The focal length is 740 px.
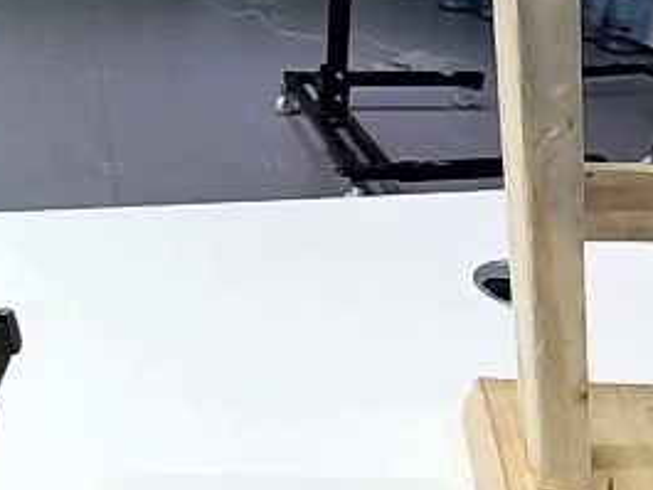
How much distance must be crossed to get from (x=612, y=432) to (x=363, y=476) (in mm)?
100

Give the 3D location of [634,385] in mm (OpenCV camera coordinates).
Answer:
(136, 62, 316)

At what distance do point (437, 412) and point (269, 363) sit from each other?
0.081 meters

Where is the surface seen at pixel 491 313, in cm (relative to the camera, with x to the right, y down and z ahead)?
(8.9, 3.8, 39.6)

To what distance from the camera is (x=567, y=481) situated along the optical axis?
251mm

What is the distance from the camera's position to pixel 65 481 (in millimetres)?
281

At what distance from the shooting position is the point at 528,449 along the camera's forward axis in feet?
0.857

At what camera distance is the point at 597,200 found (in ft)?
0.728

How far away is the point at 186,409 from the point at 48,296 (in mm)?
112

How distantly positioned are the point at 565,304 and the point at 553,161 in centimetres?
4.7

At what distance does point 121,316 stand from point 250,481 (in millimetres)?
127

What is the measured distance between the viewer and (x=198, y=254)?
429 millimetres

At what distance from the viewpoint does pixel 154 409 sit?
0.317 m

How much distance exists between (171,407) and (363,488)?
0.091 m

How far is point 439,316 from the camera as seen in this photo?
39.1 centimetres

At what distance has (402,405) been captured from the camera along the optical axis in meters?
0.328

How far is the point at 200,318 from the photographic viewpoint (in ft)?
1.234

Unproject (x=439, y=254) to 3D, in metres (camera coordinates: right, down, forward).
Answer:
(0.069, 0.006, 0.447)
